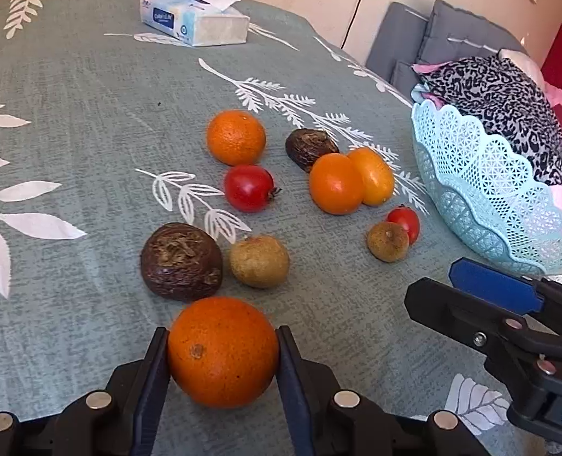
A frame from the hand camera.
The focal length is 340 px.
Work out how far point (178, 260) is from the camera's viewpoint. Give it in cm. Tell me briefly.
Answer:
In camera coordinates, point (178, 260) has a depth of 13.6 centimetres.
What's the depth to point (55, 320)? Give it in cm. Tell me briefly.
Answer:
Measured from the camera, point (55, 320) is 11.3 centimetres away.
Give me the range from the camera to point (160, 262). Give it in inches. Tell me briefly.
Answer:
Point (160, 262) is at a depth of 5.3 inches.
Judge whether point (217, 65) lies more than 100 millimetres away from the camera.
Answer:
Yes
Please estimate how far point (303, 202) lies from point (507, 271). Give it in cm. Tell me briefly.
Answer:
The estimated distance from point (507, 271) to point (303, 202) is 18.8 centimetres.
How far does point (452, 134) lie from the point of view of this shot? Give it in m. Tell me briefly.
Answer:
The estimated depth of point (452, 134) from the camera is 0.345 metres.
